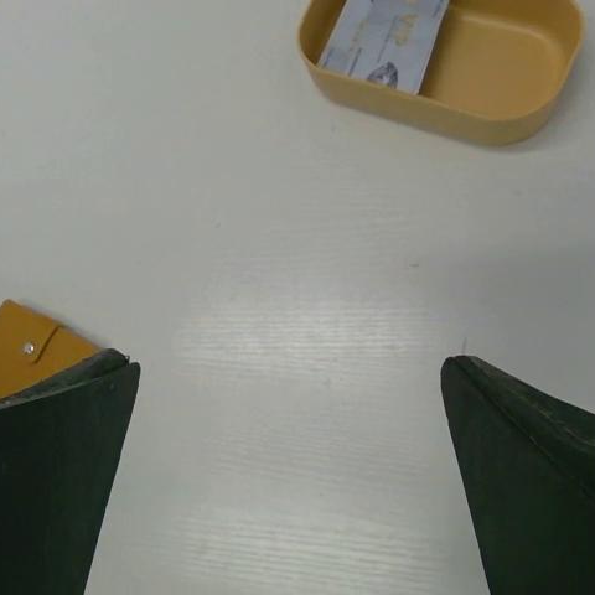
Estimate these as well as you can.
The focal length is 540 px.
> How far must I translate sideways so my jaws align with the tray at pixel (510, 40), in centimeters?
Right by 15.6cm.
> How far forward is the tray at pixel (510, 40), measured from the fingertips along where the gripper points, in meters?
0.306m.
